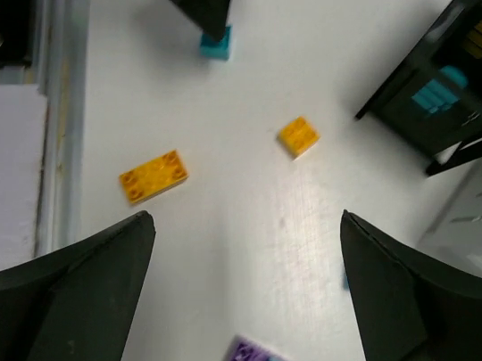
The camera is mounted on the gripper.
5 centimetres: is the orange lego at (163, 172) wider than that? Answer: No
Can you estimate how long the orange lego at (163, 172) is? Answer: It's 6.2 centimetres long.
